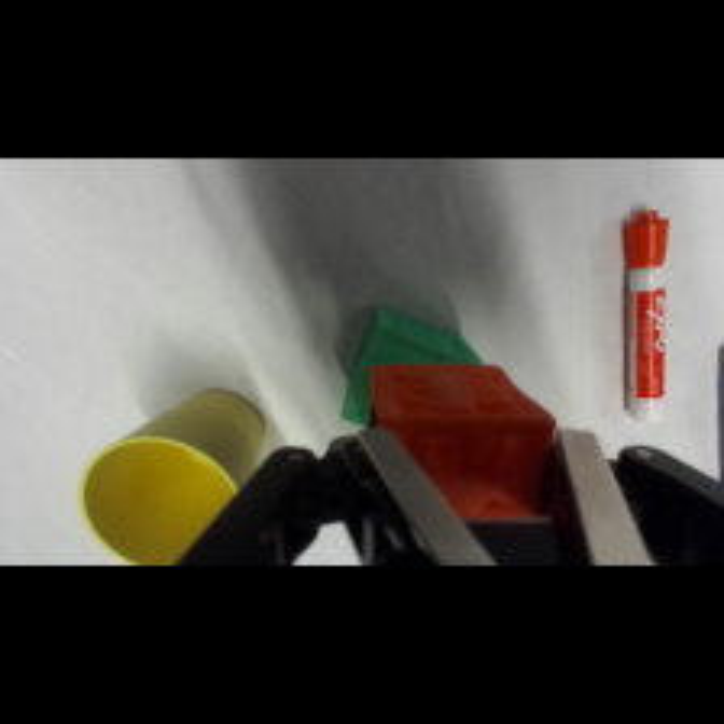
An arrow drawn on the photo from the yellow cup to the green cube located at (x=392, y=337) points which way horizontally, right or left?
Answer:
right
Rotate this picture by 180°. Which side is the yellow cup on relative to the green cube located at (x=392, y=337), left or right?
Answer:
right
